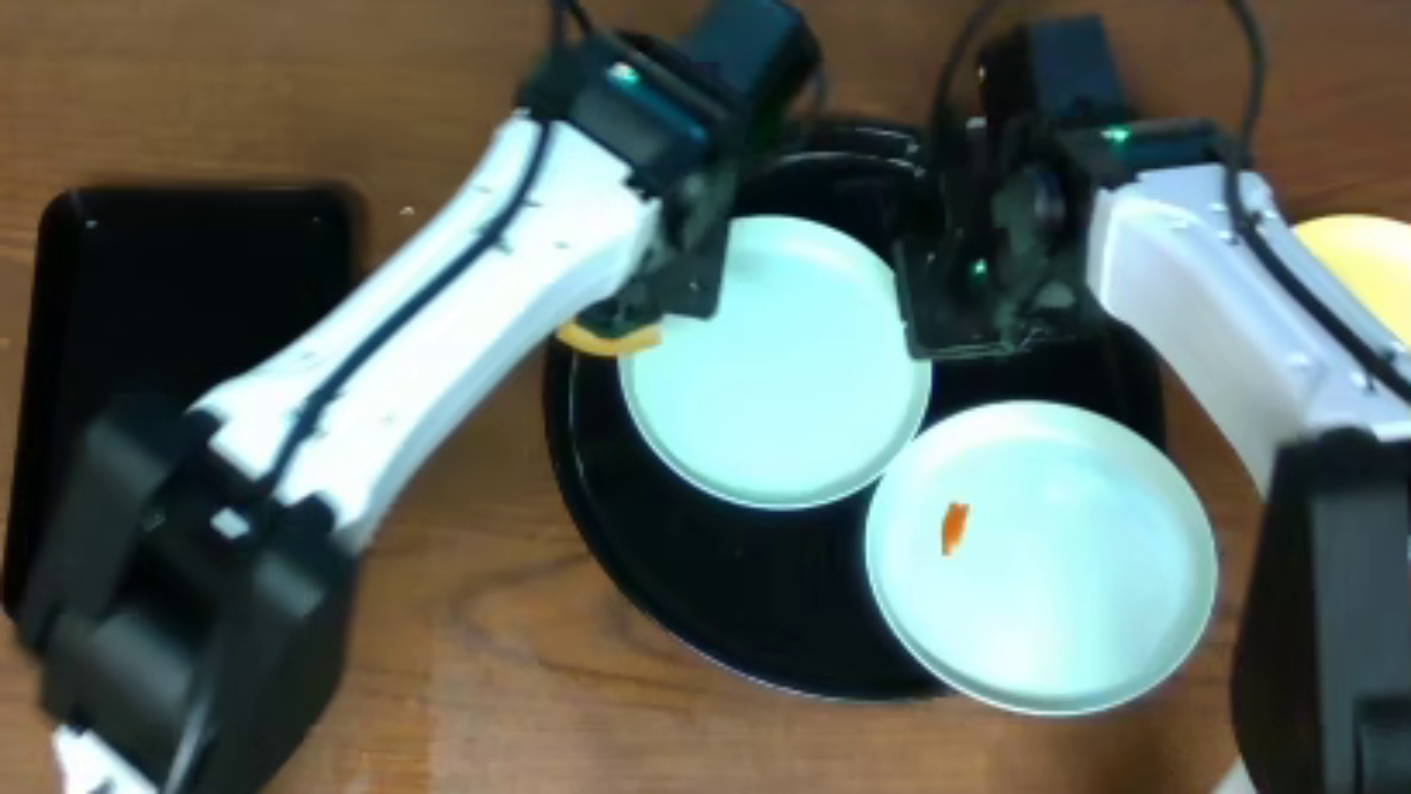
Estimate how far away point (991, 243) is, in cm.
78.0
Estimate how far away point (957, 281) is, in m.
0.812
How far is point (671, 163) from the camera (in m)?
0.558
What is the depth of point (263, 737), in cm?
49.1
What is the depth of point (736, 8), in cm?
63.5
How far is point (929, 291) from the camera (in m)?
0.819
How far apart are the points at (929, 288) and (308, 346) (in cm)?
42.6
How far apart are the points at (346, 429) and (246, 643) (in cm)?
7.1
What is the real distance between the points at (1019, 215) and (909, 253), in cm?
14.5
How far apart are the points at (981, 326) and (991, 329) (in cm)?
0.6
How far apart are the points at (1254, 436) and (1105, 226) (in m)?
0.120
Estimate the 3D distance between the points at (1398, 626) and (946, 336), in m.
0.364
